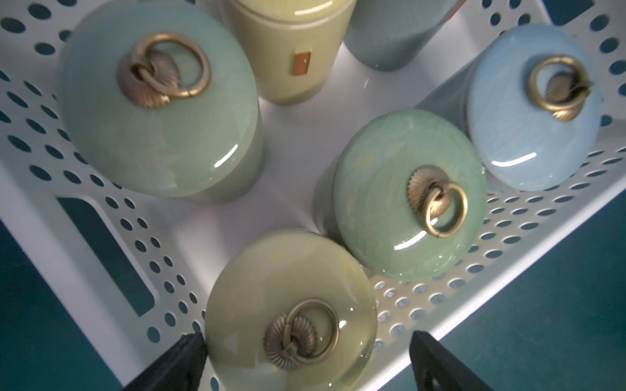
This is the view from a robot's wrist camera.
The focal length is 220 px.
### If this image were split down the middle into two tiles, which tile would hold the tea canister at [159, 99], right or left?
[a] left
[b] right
[a] left

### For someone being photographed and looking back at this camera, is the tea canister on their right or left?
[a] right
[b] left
[a] right

